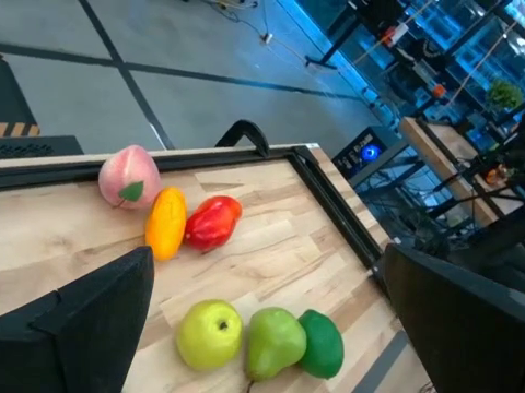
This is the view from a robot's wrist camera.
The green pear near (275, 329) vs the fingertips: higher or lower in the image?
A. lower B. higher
A.

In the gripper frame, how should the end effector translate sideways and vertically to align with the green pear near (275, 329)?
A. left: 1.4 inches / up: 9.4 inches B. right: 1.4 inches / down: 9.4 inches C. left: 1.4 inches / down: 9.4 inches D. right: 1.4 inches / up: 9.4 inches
B.

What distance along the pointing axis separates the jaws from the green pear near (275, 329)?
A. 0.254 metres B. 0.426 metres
A.

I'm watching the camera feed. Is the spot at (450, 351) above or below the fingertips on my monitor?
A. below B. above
A.

